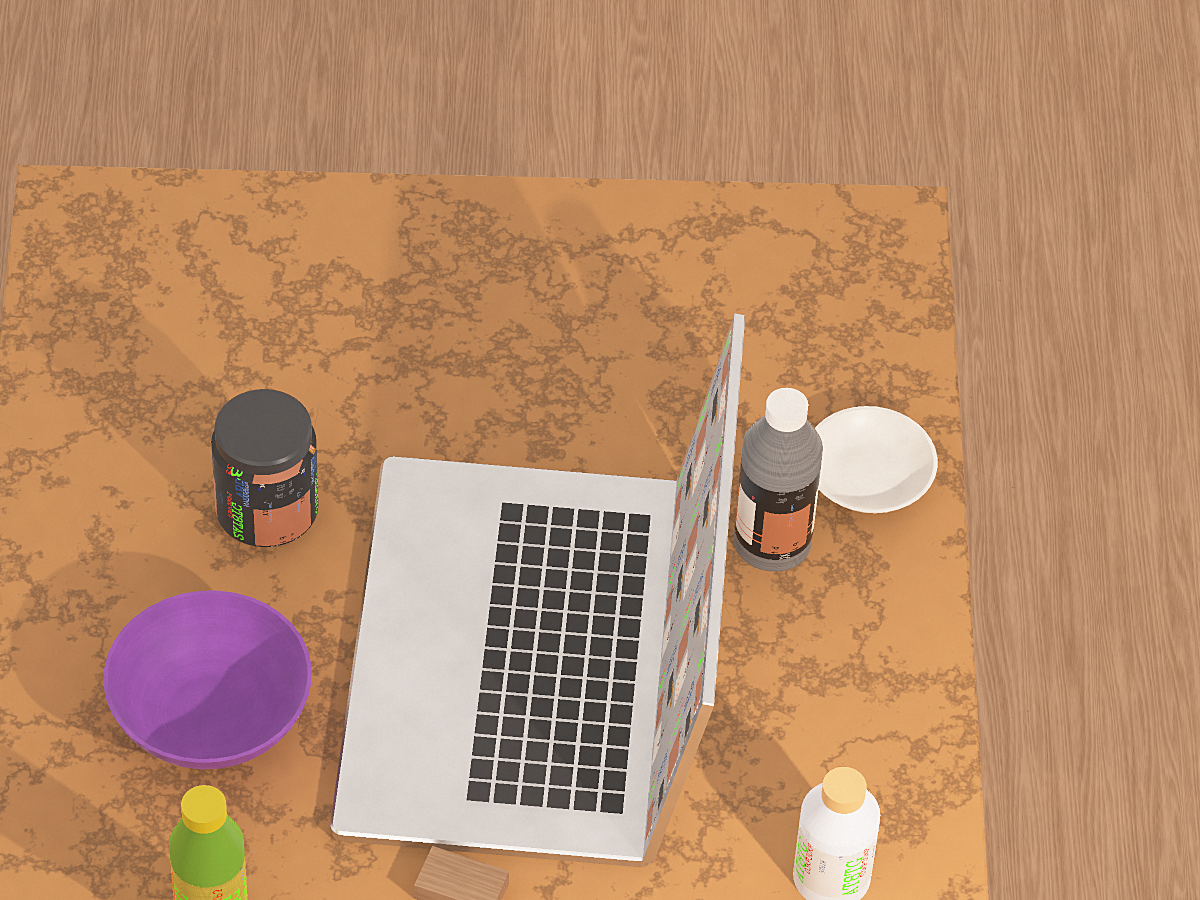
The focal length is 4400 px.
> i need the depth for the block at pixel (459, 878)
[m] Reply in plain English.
The depth at the block at pixel (459, 878) is 3.07 meters.
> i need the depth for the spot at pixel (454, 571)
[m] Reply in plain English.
The depth at the spot at pixel (454, 571) is 3.24 meters.
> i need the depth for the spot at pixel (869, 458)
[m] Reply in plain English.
The depth at the spot at pixel (869, 458) is 3.32 meters.
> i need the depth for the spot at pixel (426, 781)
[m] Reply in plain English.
The depth at the spot at pixel (426, 781) is 3.13 meters.
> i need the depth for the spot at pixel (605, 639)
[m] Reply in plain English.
The depth at the spot at pixel (605, 639) is 3.20 meters.
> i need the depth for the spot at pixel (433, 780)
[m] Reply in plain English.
The depth at the spot at pixel (433, 780) is 3.13 meters.
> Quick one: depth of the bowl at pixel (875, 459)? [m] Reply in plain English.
Measured from the camera, the bowl at pixel (875, 459) is 3.32 meters away.
